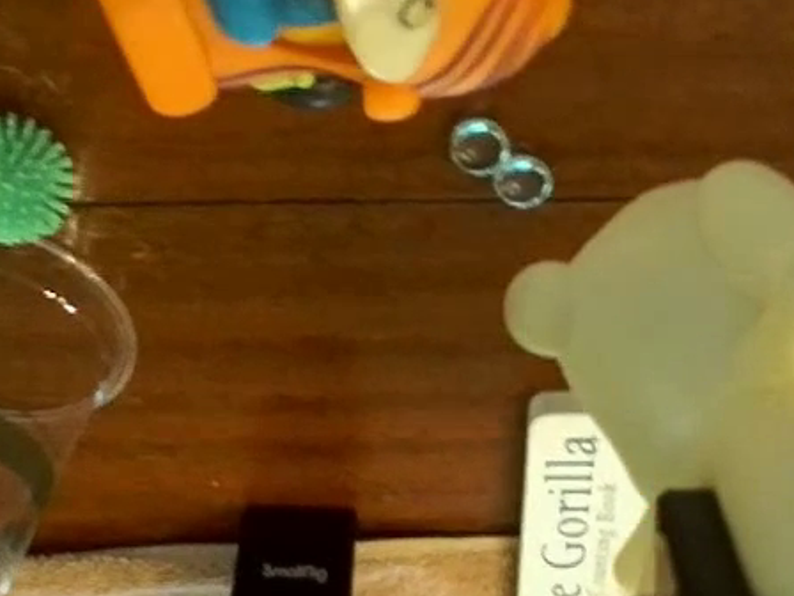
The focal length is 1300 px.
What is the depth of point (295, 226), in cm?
42.8
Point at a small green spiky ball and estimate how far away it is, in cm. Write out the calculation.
Location: (2, 158)
Edge pixels: (5, 114), (5, 243)
Size in the image = 243 − 114 = 129 px
Actual size ≈ 3.8 cm
Depth = focal length × actual size / size in the image = 1300 × 3.8 / 129 = 38.3 cm
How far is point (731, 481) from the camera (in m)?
0.154
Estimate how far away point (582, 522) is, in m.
0.524
